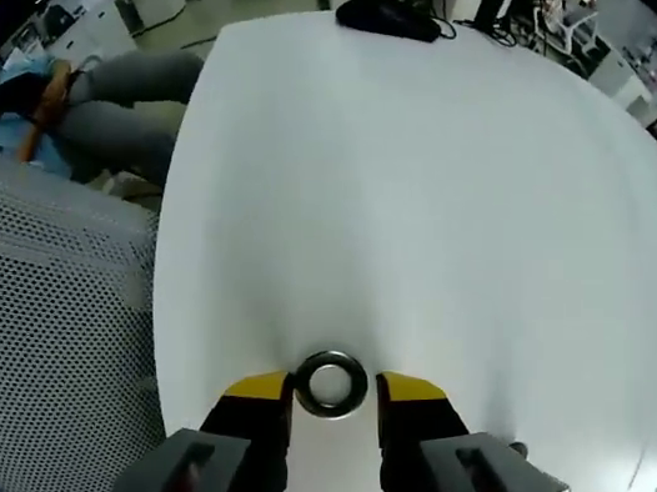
- Can you tell me whether the spot at pixel (537, 186) or the spot at pixel (226, 367) is closer to the camera?
- the spot at pixel (226, 367)
- Please tell me the depth of the spot at pixel (396, 388) as seen from the camera.
- approx. 8.9 centimeters
- In this image, which is closer: the spot at pixel (447, 282) or the spot at pixel (394, 91)?
- the spot at pixel (447, 282)
- quick q: the spot at pixel (335, 256) under 6 centimeters from the cam?
- no
- Need depth of the spot at pixel (360, 369) from the camera.
- approx. 11.9 centimeters
